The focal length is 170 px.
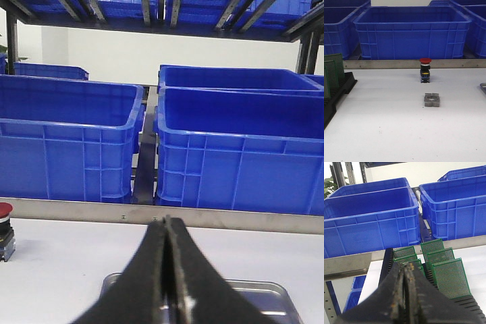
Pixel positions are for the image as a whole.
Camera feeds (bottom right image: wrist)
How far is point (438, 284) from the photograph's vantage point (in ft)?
1.103

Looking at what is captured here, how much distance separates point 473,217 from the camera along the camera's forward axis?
0.568 m

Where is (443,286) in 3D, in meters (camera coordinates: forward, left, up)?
(0.335, -0.076, -0.087)

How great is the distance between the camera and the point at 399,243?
0.603 meters

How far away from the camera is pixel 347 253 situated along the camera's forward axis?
2.000 feet

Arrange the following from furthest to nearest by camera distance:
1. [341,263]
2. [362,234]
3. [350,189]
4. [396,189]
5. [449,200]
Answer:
[350,189] → [396,189] → [341,263] → [362,234] → [449,200]

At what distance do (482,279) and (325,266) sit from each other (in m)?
0.522

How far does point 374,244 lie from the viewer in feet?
1.957

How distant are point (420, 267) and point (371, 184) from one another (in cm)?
86.0

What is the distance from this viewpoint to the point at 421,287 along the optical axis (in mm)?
85

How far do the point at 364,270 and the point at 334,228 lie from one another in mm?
196

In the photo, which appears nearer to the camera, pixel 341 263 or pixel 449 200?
pixel 449 200

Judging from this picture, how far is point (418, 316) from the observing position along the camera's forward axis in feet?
0.235

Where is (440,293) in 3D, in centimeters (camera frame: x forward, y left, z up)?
(8.0, -1.7, -2.4)

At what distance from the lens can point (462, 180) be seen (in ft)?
2.602

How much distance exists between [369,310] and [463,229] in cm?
57.5

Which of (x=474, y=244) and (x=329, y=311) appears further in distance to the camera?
(x=329, y=311)

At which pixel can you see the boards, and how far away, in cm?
[450,276], 33.5 cm
